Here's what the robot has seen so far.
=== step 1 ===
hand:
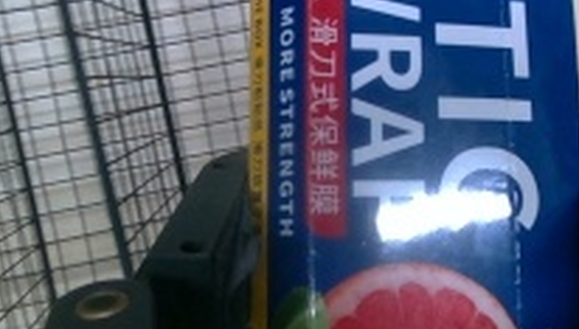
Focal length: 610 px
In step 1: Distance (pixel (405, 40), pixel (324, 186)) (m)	0.02
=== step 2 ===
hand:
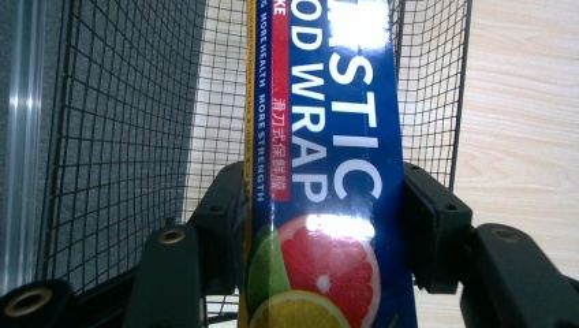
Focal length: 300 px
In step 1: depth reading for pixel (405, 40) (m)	0.08
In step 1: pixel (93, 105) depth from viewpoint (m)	0.32
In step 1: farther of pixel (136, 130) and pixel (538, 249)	pixel (136, 130)
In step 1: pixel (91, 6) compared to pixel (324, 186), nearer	pixel (324, 186)
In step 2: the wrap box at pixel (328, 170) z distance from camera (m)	0.08
